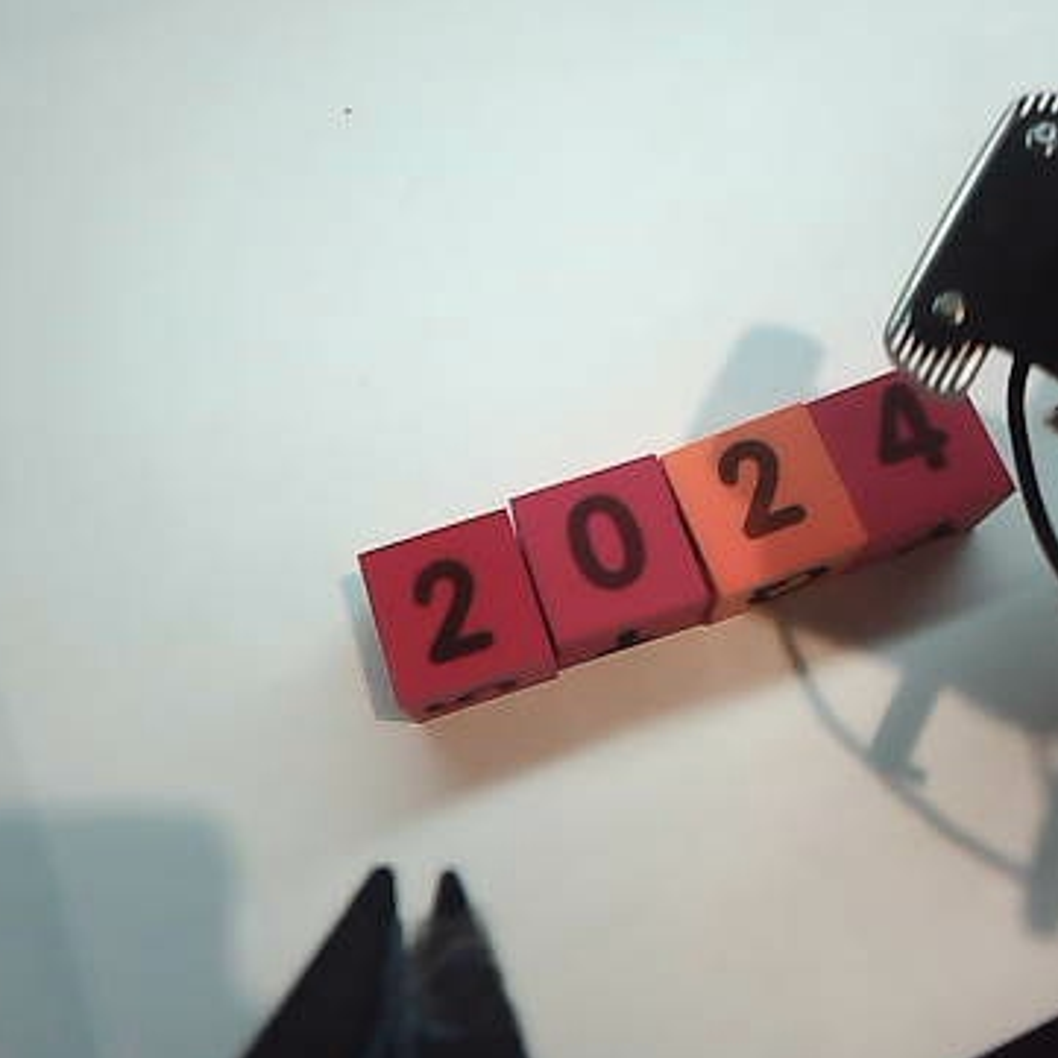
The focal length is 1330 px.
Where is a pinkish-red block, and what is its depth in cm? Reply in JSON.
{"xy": [915, 458], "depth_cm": 42.9}
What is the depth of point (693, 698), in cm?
45.4
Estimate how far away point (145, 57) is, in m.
0.555
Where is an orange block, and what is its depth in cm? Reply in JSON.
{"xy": [766, 505], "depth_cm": 42.5}
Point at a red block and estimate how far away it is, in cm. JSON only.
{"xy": [611, 555], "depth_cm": 42.2}
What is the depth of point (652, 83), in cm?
54.0
